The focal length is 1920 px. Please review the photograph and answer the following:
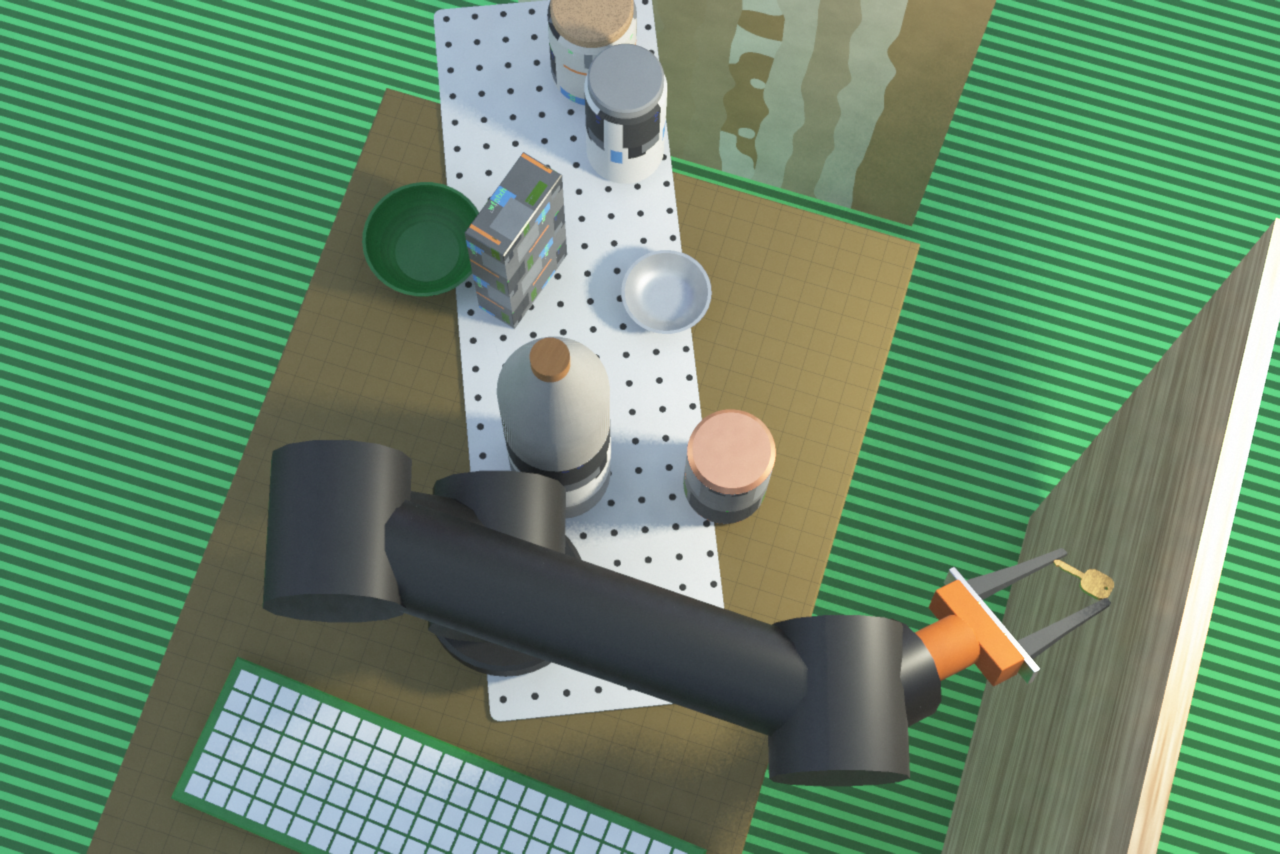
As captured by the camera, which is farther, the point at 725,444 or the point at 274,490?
the point at 725,444

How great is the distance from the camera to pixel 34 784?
2.375 m

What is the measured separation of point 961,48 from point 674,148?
1.849 ft

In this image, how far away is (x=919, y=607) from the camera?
8.048ft

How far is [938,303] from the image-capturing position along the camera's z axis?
257.5 centimetres

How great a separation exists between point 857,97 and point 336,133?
2.460 feet

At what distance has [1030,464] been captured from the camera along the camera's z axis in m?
2.510

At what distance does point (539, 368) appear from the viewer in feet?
4.646

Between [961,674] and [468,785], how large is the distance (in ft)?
3.201

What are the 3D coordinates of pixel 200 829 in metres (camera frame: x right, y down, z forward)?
(-0.371, 0.339, 1.623)

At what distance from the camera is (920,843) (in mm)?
2366

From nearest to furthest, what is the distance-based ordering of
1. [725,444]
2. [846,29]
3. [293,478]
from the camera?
[293,478] < [725,444] < [846,29]

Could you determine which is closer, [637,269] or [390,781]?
[390,781]

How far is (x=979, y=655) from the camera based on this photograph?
5.030ft

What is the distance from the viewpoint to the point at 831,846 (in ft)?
7.755

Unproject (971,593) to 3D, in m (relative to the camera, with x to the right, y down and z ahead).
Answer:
(0.269, 0.135, 1.562)

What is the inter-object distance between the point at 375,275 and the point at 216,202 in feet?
3.122

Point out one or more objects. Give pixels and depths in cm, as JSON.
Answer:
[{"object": "jar", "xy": [625, 113], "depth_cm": 166.0}, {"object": "bowl", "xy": [420, 238], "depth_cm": 177.6}]
